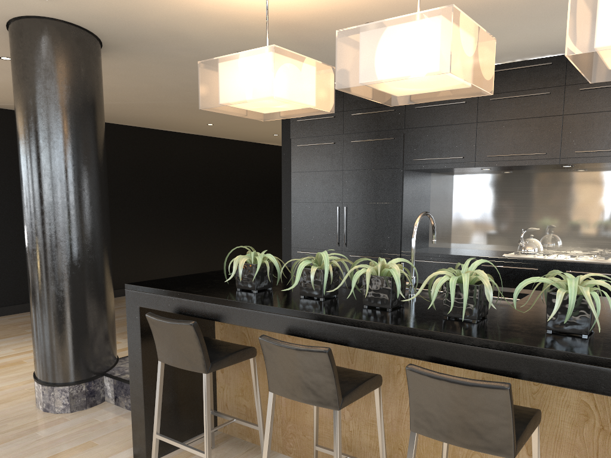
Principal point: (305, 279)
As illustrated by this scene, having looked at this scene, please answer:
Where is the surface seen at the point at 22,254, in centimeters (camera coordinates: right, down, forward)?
(-389, -35, 726)

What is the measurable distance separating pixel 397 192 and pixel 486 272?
3.92 feet

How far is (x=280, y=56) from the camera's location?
8.58 ft

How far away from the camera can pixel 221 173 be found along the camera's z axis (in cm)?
1011

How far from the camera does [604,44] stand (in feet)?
5.79

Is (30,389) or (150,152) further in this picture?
(150,152)

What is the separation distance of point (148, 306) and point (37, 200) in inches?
55.5

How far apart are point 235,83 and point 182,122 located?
18.9ft

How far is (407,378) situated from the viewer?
190cm

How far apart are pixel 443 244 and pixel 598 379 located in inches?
169

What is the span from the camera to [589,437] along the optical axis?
2192 mm

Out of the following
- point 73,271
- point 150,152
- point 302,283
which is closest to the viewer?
point 302,283

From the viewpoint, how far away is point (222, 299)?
8.41 feet

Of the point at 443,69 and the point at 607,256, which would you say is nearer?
the point at 443,69

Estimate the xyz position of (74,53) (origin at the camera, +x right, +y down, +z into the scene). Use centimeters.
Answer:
(-159, -156, 363)

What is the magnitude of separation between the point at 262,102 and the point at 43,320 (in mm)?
2254

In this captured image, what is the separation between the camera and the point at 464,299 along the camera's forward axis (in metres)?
2.02

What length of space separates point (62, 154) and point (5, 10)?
0.92 metres

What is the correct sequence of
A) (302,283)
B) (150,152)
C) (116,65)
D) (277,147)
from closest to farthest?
(302,283)
(116,65)
(150,152)
(277,147)

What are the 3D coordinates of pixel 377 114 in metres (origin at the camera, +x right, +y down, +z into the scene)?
(0.73, -1.67, 5.35)

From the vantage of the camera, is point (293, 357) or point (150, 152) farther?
point (150, 152)

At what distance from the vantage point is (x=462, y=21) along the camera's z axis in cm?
213

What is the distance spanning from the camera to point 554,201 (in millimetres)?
5106
